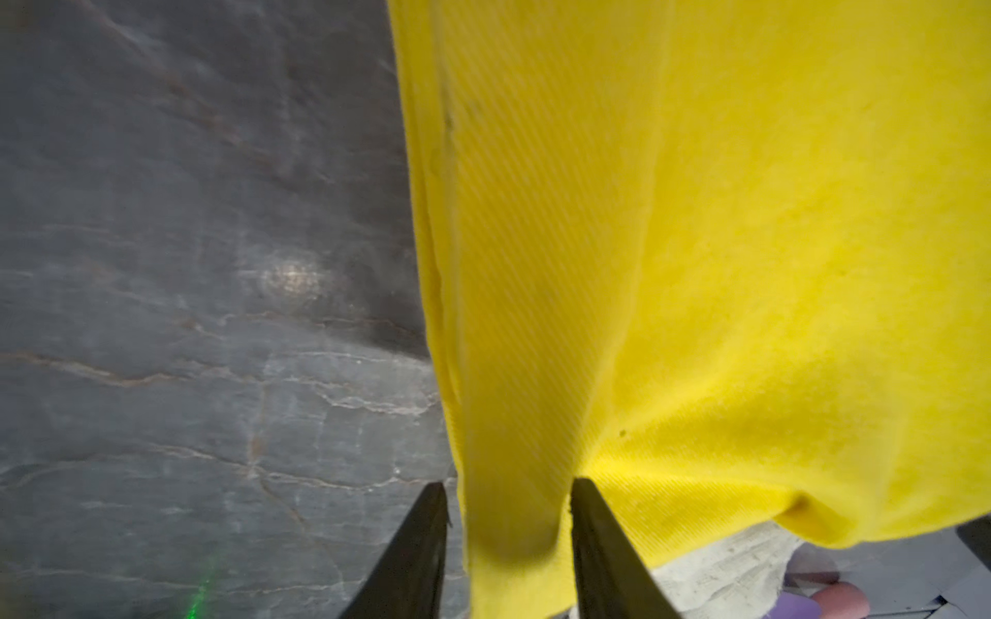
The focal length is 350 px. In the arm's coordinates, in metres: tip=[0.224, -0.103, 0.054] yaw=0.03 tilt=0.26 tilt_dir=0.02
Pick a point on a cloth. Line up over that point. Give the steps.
Cloth: at (700, 183)
Spot straight below the gripper: (499, 501)
Error right in the image ≈ 0.057 m
Error up in the image ≈ 0.073 m
Image right, in the arm's axes = (cos(yaw), sin(yaw)) = (cos(0.03), sin(0.03)) = (1.000, 0.030)
Image up, in the arm's axes = (-sin(yaw), cos(yaw)) = (-0.030, 1.000)
Move = error right × image right + error up × image up = 0.057 × (1.000, 0.030) + 0.073 × (-0.030, 1.000) = (0.055, 0.075) m
New position = tip + move = (0.224, -0.103) + (0.055, 0.075) = (0.279, -0.028) m
Distance to move = √(0.055² + 0.075²) = 0.093 m
Lined up before the move (within 0.02 m)? 0.093 ≥ 0.02, so no
